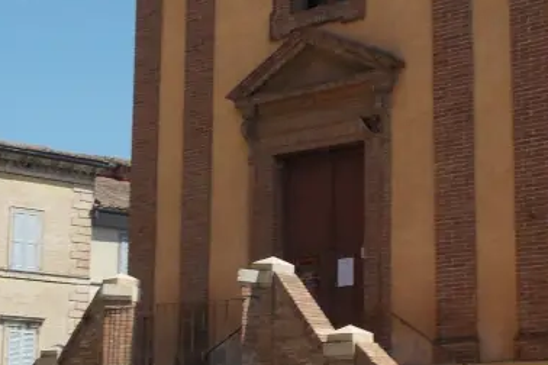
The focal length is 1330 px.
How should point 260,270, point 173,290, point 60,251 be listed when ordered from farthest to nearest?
1. point 60,251
2. point 173,290
3. point 260,270

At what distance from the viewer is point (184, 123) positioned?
1948cm

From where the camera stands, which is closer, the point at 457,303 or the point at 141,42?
the point at 457,303

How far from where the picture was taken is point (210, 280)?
18.7 m

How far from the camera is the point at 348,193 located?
17694 millimetres

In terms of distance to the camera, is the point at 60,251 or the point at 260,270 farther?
the point at 60,251

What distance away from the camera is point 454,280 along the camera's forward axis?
627 inches

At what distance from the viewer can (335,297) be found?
1756 centimetres

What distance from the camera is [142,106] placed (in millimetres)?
20099

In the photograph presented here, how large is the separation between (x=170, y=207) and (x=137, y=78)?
87.0 inches

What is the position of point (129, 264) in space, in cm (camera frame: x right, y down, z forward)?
(-212, 120, 1957)

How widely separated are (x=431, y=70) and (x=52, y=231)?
914 inches

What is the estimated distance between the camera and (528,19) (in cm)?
1581

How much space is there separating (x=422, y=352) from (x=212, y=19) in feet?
20.3

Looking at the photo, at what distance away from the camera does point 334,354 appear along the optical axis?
1423 cm

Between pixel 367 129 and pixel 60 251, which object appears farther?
pixel 60 251

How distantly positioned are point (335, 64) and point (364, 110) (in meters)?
0.82

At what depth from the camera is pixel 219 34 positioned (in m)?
19.4

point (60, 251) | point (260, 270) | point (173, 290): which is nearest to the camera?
point (260, 270)

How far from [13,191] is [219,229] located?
19915 mm

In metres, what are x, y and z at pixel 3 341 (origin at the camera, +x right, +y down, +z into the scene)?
(-7.45, 4.38, 36.81)

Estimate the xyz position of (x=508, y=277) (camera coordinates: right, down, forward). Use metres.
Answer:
(2.75, 1.11, 15.46)

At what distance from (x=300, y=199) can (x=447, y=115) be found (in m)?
2.76
